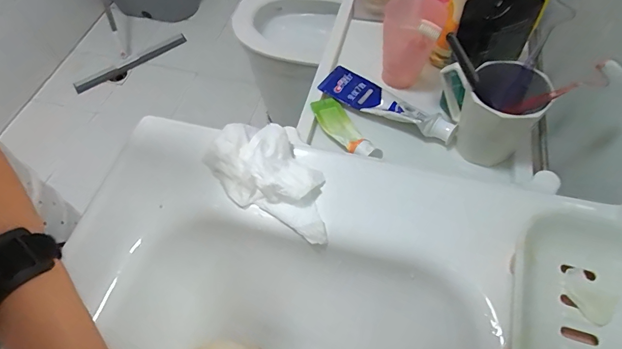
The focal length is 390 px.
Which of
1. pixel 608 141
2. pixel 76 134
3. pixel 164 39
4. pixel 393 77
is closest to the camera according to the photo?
pixel 608 141

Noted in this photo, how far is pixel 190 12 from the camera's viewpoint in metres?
1.736

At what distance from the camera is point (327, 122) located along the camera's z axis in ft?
1.729

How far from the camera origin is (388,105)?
54.4 cm

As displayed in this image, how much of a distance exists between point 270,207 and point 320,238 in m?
0.054

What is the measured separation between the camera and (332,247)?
35.7cm

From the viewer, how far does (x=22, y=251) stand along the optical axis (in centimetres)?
25.5

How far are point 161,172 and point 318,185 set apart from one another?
15.5 cm

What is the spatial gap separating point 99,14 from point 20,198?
151.4 cm

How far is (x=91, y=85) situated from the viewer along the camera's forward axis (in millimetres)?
1590

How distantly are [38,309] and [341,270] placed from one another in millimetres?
231

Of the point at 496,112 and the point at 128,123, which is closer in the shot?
the point at 496,112

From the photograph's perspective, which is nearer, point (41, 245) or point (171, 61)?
point (41, 245)

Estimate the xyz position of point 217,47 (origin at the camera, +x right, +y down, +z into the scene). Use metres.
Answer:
(-0.419, -0.570, 1.750)

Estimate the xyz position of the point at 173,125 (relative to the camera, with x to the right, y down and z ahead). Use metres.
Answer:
(-0.140, -0.050, 0.397)

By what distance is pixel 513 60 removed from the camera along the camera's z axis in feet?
1.384

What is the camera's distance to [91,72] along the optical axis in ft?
5.140

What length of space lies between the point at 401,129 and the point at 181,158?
28.8cm

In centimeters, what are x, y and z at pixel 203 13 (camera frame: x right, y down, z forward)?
(-47.8, -71.6, 173.2)

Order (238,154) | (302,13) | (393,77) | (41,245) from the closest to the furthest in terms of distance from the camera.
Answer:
(41,245), (238,154), (393,77), (302,13)

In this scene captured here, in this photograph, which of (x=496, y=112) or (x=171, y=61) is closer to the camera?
(x=496, y=112)

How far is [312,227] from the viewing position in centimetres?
34.5

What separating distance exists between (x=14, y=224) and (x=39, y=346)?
0.082 meters
